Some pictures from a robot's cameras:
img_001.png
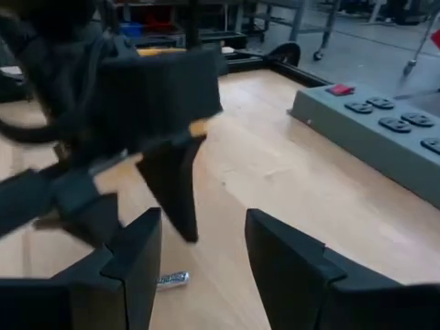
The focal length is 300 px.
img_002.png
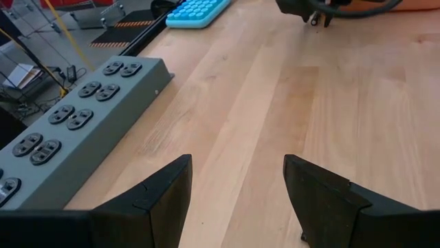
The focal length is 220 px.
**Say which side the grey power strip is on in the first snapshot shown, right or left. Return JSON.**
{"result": "right"}

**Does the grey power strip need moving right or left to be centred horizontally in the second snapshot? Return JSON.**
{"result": "right"}

